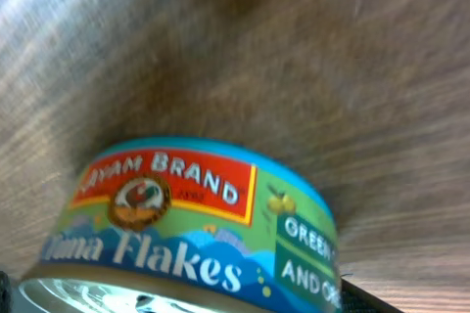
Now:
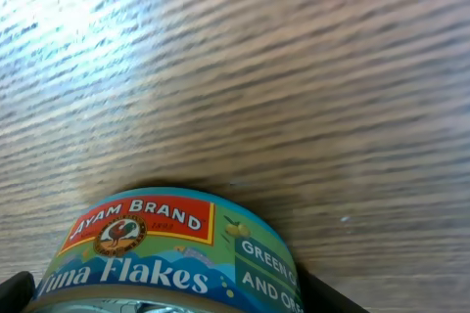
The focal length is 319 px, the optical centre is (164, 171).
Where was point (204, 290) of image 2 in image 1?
moved
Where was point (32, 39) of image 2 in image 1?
out of view
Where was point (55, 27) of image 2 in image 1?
out of view
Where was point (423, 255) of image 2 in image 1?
out of view
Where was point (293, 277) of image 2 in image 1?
on the gripper
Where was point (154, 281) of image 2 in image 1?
moved
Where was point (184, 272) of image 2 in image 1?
moved
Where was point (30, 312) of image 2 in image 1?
on the gripper
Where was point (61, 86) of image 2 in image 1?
out of view
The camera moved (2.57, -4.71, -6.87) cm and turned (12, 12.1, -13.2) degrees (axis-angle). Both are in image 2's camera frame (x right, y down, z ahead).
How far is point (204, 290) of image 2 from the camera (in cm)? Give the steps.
Same point in image 1: it moved, so can't triangulate
Depth by eye ≈ 6.1 cm
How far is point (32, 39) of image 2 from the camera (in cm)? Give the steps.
Same point in image 1: out of view, so can't triangulate
Depth by eye ≈ 7.4 cm
